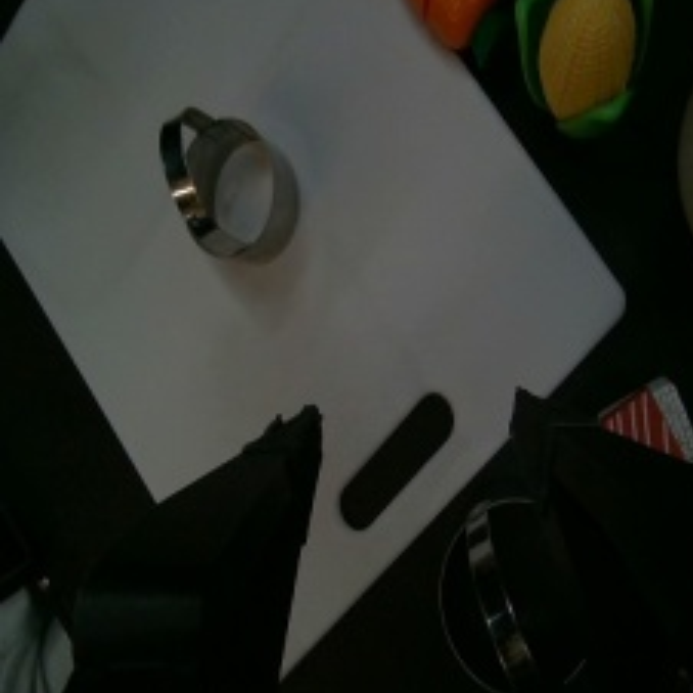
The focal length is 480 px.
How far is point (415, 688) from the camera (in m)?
0.28
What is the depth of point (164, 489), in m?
0.32
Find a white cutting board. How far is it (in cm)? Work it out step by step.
Location: (430, 252)
Endpoints: (89, 379), (473, 84)
Apparent size = √((473 - 89)² + (379 - 84)²) = 484 px
Physical size ≈ 28.9 cm
Depth = focal length × physical size / apparent size = 480 × 28.9 / 484 = 28.7 cm
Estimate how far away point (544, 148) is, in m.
0.26
